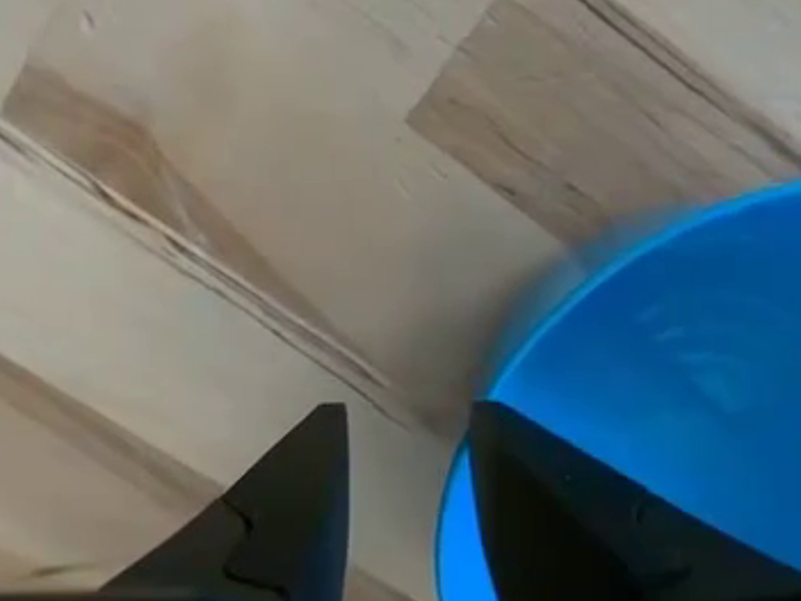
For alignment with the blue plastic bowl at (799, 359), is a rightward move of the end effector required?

Yes

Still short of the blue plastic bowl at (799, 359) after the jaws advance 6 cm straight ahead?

No

